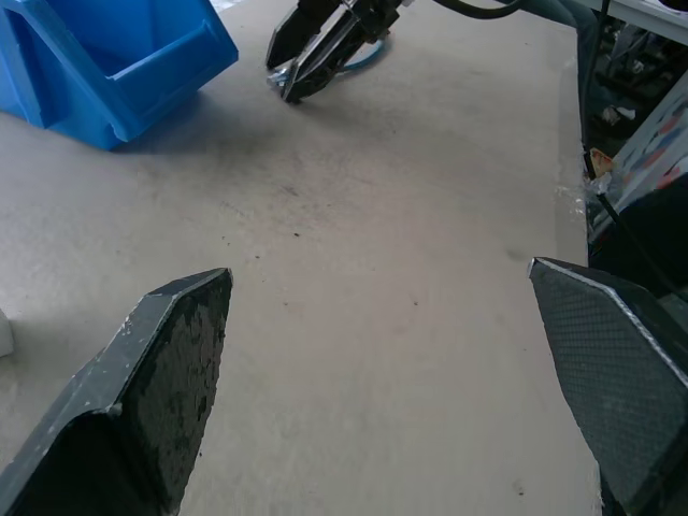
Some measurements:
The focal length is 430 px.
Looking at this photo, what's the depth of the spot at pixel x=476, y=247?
237 millimetres

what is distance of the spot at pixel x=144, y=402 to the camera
61 millimetres

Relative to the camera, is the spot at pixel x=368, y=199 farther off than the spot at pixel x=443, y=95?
no

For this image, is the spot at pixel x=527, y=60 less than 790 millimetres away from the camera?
yes

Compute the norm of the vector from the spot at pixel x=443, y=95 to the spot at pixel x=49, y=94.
285 millimetres

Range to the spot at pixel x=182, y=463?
72 millimetres

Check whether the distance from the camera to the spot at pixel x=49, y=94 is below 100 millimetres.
no

